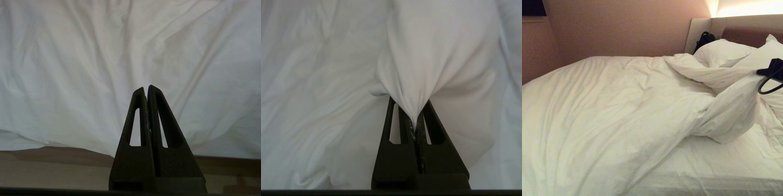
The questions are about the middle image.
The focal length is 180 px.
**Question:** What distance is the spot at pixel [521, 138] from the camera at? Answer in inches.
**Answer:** The depth is 13.7 inches.

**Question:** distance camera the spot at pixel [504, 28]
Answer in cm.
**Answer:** It's about 42.6 centimetres away.

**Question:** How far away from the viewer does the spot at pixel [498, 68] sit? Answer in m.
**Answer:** The spot at pixel [498, 68] sits about 0.417 metres away.

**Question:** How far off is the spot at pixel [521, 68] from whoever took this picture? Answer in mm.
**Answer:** It's about 371 millimetres away.

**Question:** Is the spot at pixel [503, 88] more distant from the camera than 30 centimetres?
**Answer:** yep

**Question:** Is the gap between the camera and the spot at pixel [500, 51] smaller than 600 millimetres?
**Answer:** yep

